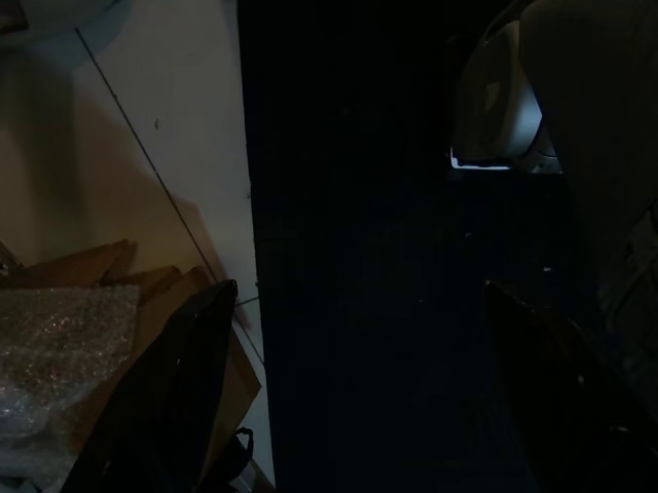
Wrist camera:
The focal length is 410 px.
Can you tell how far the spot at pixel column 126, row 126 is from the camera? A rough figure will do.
About 53 cm
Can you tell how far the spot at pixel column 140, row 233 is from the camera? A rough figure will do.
About 59 cm
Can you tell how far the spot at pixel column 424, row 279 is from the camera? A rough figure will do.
About 61 cm
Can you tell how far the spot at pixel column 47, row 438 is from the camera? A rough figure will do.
About 36 cm
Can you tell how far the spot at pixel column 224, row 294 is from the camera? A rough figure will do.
About 10 cm
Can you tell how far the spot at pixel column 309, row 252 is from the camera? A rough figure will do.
About 59 cm
